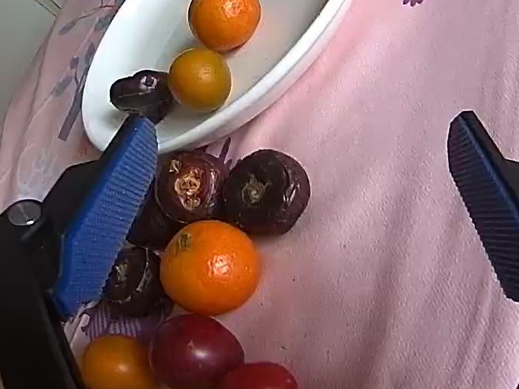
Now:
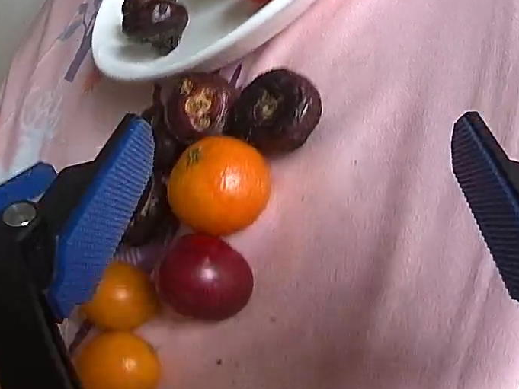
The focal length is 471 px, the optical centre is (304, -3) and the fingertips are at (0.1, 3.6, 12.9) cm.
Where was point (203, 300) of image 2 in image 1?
[198, 377]
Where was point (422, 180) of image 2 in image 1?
[412, 264]
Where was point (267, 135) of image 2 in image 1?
[256, 219]
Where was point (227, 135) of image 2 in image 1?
[216, 218]
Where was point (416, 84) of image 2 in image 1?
[404, 165]
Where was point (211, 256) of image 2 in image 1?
[204, 336]
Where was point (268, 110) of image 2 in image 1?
[256, 194]
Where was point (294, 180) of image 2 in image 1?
[284, 262]
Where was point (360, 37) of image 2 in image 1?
[347, 113]
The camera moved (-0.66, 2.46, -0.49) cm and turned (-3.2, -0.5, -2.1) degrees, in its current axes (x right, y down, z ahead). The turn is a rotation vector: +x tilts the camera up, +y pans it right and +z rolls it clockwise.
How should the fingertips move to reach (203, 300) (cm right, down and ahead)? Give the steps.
Match in image 1: (198, 377)
Lens distortion: too large to triangulate
Depth ≈ 14.2 cm
Right of the camera ≈ -3.7 cm
Down from the camera ≈ 11.0 cm
From the fingertips = (right, down, depth) − fingertips = (-3.7, 11.0, 14.2) − (0.1, 3.6, 12.9) = (-3.8, 7.4, 1.3) cm
If I closed now, would that point be between the fingertips? no
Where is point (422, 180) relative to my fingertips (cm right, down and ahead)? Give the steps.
Match in image 1: (412, 264)
Lens distortion: too large to triangulate
Depth ≈ 15.7 cm
Right of the camera ≈ 4.3 cm
Down from the camera ≈ 6.6 cm
From the fingertips = (right, down, depth) − fingertips = (4.3, 6.6, 15.7) − (0.1, 3.6, 12.9) = (4.2, 3.0, 2.8) cm
If I closed now, would that point be between the fingertips? no
